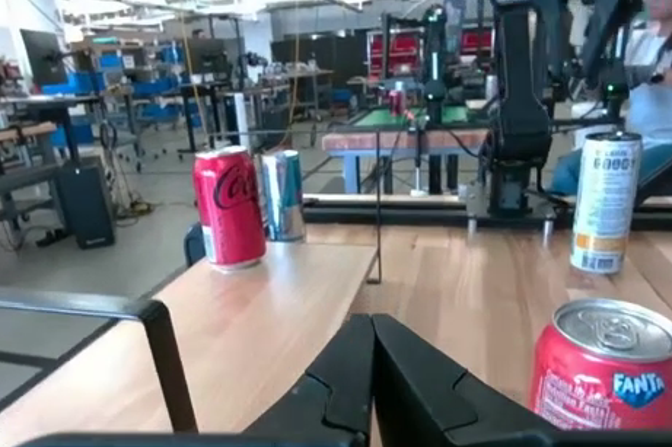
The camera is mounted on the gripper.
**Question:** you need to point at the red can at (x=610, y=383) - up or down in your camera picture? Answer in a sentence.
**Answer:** It's down.

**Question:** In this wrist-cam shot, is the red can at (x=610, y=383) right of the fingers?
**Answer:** Yes.

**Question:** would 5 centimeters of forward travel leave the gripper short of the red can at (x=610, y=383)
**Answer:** Yes.

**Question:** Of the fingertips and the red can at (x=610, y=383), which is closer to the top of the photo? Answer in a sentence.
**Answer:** The fingertips are nearer the top of the photo than the red can at (x=610, y=383).

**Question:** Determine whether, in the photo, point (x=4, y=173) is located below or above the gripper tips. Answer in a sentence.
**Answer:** Point (x=4, y=173) appears above the gripper tips in the photo.

